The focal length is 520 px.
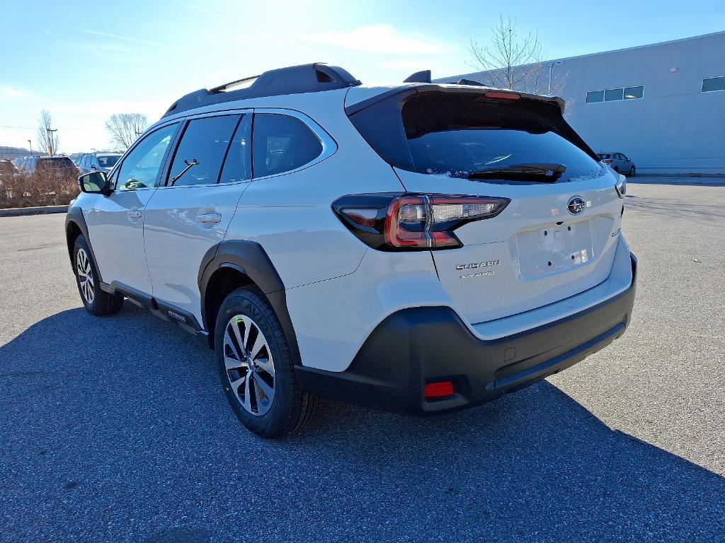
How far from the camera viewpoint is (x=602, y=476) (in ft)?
7.89

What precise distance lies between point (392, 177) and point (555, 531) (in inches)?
61.3

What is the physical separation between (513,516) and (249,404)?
148cm

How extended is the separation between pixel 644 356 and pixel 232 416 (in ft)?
9.38

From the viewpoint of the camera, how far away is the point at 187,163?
3.46 metres

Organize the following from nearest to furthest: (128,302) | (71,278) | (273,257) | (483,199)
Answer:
(483,199)
(273,257)
(128,302)
(71,278)

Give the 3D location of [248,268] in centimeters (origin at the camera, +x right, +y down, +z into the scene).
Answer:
(-57, -2, 262)

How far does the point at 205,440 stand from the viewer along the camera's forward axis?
2848mm

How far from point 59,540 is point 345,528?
115 cm

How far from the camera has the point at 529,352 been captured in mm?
2270

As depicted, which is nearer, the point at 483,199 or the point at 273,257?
the point at 483,199

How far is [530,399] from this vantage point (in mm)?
3172

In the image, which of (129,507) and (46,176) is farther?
(46,176)

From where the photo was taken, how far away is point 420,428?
2.90 meters

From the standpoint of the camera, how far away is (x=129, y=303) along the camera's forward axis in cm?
563

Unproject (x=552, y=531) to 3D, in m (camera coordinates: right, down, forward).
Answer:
(0.75, 1.03, 2.08)

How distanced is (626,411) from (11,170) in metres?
20.1

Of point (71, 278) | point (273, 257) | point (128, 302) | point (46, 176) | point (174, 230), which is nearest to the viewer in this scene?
point (273, 257)

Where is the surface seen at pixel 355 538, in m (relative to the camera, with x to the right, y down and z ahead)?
(-0.03, 1.06, 2.08)

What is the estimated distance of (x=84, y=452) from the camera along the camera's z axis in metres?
2.74

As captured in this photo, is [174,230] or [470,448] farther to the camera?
[174,230]

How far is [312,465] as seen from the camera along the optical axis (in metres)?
2.59

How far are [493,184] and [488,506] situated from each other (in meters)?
1.37
